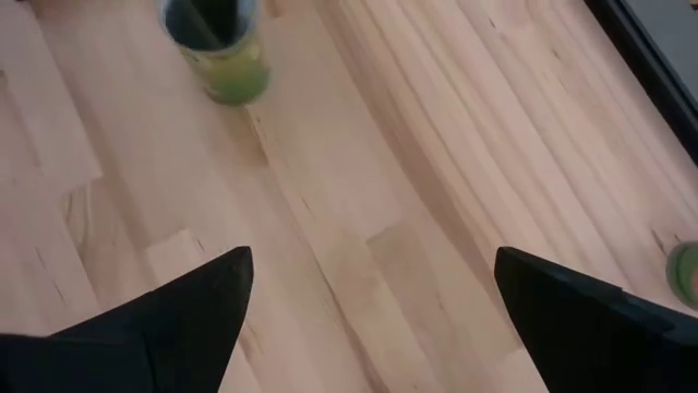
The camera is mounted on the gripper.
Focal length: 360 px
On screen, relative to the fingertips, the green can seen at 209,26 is higher.
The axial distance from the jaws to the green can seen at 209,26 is 17.7 cm.
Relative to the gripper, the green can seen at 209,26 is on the left.
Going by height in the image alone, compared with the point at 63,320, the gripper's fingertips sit higher.
